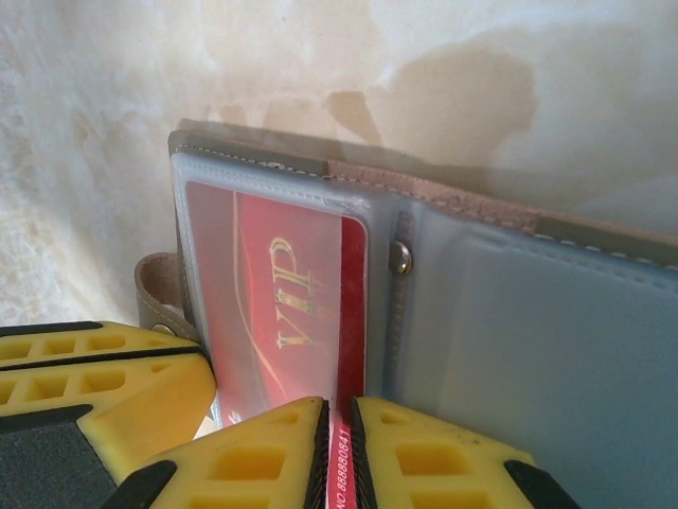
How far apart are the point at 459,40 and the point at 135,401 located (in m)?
0.10

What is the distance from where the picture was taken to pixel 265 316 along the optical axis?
10.2 centimetres

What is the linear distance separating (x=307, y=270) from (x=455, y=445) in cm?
4.3

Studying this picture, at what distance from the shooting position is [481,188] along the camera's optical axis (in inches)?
2.76

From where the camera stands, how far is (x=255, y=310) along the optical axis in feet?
0.34

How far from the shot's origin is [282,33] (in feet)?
0.28

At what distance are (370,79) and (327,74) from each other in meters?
0.01

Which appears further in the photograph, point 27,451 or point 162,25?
point 162,25

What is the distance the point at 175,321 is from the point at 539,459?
0.355 ft

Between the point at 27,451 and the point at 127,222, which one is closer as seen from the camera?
the point at 27,451

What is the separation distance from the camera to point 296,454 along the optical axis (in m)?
0.07

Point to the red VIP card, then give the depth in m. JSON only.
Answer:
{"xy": [287, 308], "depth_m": 0.096}

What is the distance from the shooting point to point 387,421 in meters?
0.08

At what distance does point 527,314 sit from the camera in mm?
66

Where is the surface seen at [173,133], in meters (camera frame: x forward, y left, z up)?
(0.122, 0.049, 0.037)

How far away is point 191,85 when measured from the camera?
4.37 inches

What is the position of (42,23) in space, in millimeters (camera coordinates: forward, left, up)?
(156, 112, 89)

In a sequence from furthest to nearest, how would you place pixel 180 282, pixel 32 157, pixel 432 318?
pixel 32 157
pixel 180 282
pixel 432 318
